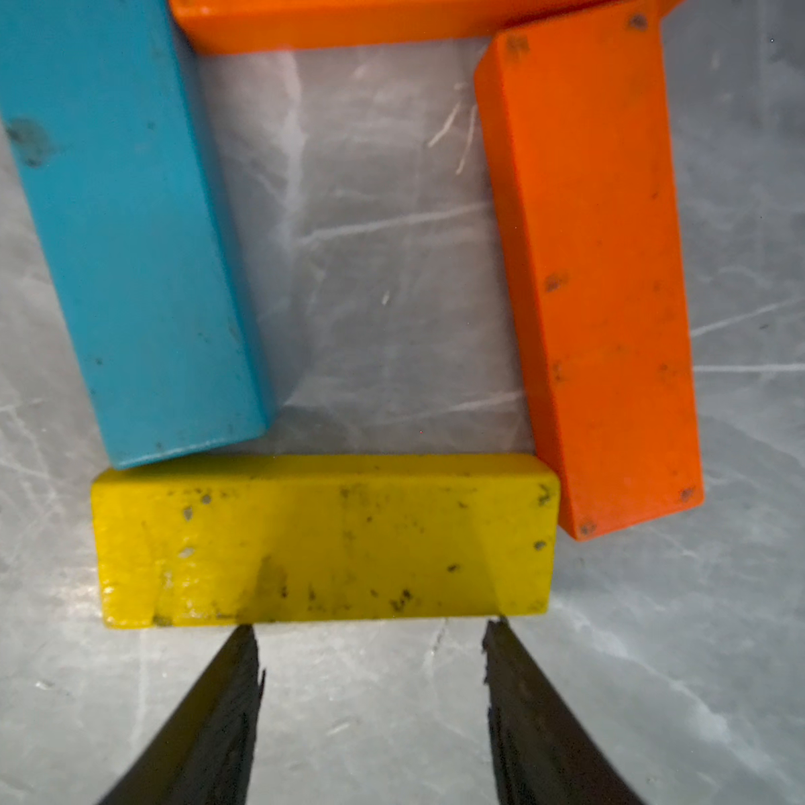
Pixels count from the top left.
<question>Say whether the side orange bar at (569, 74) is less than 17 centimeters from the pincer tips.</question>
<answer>Yes.</answer>
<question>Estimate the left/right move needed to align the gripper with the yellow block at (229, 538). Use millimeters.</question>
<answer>That's 29 millimeters left.</answer>
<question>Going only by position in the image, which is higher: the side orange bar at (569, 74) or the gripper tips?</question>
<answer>The side orange bar at (569, 74) is higher in the image.</answer>
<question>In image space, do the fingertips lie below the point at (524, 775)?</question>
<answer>No.</answer>
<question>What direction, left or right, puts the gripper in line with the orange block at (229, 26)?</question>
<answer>My answer: left.</answer>
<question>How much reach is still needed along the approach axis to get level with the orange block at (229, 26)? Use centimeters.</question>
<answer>The orange block at (229, 26) is 3.1 centimeters ahead.</answer>
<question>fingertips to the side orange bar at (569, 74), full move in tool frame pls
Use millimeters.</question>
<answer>Move 33 millimeters right, 99 millimeters up and 30 millimeters forward.</answer>
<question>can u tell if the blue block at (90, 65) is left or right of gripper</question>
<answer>I'd say left.</answer>
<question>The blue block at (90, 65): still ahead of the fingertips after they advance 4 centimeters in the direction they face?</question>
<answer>No.</answer>
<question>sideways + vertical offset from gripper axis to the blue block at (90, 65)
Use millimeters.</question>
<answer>The sideways and vertical offset from the gripper's axis to the blue block at (90, 65) is 46 millimeters left and 99 millimeters up.</answer>
